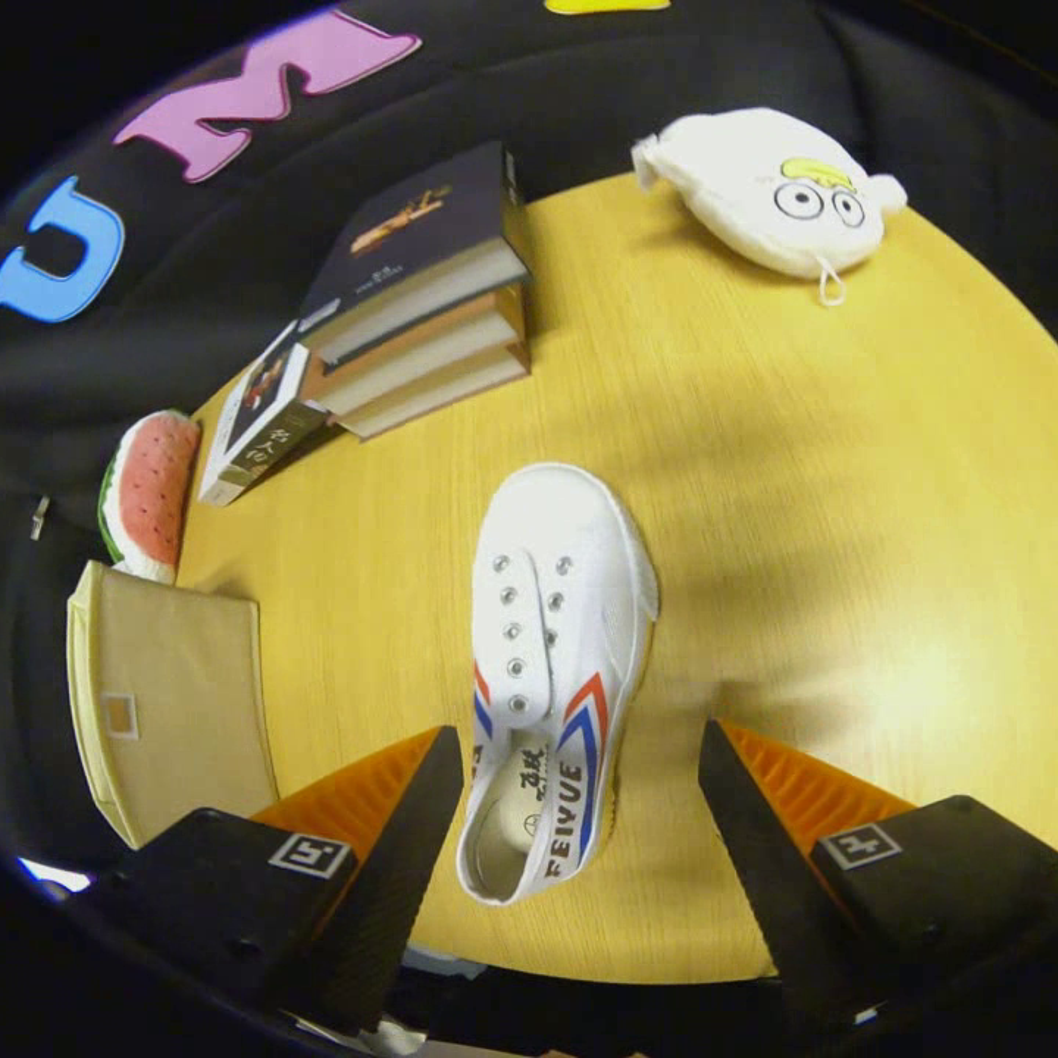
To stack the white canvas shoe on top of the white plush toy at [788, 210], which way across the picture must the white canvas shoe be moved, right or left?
right

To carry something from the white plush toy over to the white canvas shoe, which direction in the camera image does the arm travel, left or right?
left

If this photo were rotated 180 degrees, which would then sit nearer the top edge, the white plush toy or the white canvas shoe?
the white canvas shoe

